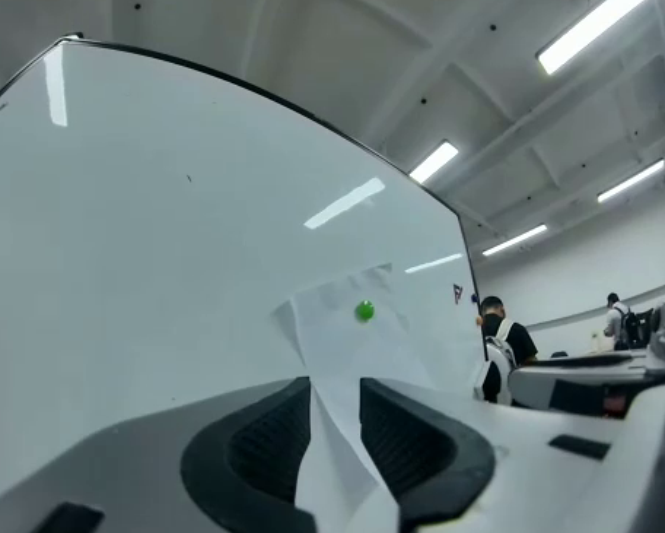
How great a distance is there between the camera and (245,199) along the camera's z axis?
28.5 cm

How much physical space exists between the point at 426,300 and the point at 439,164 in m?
1.980

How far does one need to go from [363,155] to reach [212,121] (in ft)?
1.120

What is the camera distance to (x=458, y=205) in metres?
3.634

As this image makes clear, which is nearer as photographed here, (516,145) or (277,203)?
(277,203)

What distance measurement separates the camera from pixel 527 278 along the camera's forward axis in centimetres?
393.0

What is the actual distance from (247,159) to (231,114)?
0.347 ft

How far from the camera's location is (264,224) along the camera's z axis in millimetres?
290

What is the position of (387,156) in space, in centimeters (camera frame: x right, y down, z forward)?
(79.3, -160.9, 297.6)

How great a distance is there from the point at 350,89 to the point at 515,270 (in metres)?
5.016

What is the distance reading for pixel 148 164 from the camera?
21.8cm

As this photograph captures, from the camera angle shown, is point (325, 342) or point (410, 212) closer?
point (325, 342)

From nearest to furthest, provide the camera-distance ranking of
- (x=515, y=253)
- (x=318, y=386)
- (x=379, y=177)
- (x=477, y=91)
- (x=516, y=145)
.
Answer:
1. (x=318, y=386)
2. (x=379, y=177)
3. (x=477, y=91)
4. (x=516, y=145)
5. (x=515, y=253)

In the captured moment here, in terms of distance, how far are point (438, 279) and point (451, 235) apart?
230 mm

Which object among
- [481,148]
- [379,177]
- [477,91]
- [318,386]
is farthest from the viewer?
[481,148]

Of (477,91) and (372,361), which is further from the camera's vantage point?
(477,91)

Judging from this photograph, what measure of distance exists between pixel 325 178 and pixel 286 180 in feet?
0.280

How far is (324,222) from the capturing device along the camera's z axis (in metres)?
0.352

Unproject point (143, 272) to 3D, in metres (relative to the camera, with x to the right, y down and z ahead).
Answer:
(-0.196, 0.006, 0.189)

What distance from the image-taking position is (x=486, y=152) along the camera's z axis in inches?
98.06

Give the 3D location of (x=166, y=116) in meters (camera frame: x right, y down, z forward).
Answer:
(-0.248, -0.224, 0.247)

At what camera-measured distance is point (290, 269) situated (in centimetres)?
29.1

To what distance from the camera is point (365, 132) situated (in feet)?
8.592
